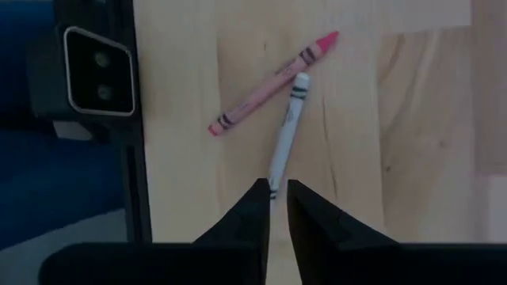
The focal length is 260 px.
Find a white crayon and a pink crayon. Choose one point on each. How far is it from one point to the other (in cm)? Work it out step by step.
White crayon: pixel (302, 81), depth ≈ 14.7 cm
Pink crayon: pixel (315, 51), depth ≈ 14.5 cm
Offset in the image plane ≈ 1.8 cm
Depth offset = 14.7 − 14.5 = 0.2 cm
Straight-line distance = √(offset in the image plane² + depth offset²) = √(1.8² + 0.2²) = 1.8 cm
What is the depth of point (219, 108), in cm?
16.3
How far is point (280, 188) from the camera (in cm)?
15.8
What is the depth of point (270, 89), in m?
0.154
